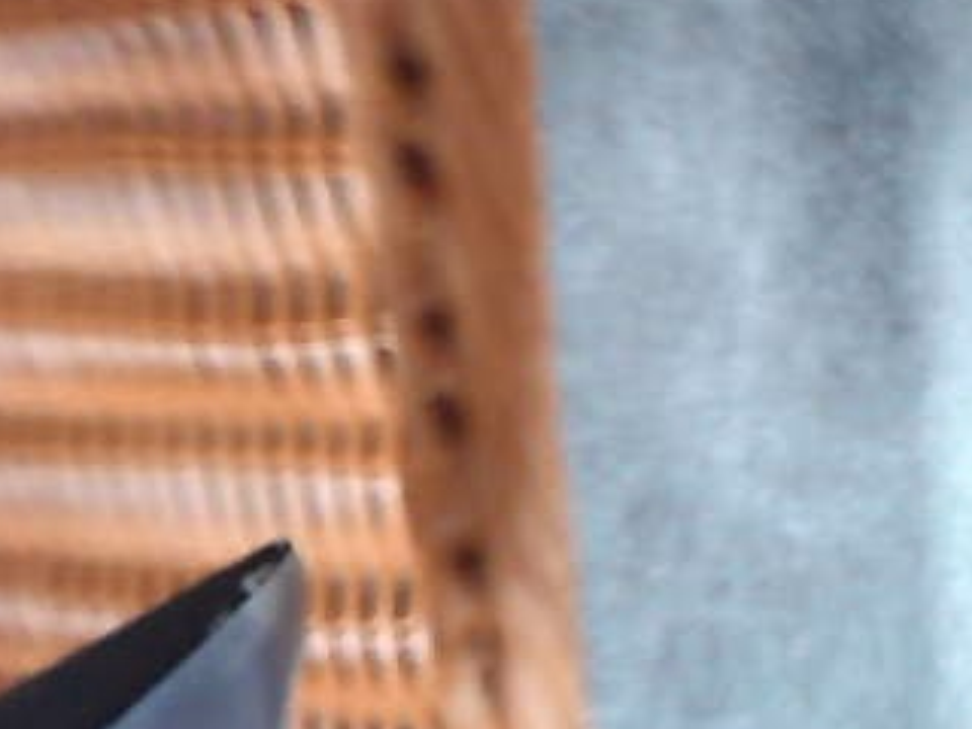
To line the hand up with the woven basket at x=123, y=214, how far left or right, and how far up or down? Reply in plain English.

For a straight-on approach to the woven basket at x=123, y=214, shift the end effector 7.5 cm left and 1.9 cm up.

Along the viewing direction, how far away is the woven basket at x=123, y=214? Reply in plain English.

The woven basket at x=123, y=214 appears at a camera distance of 18.2 cm.

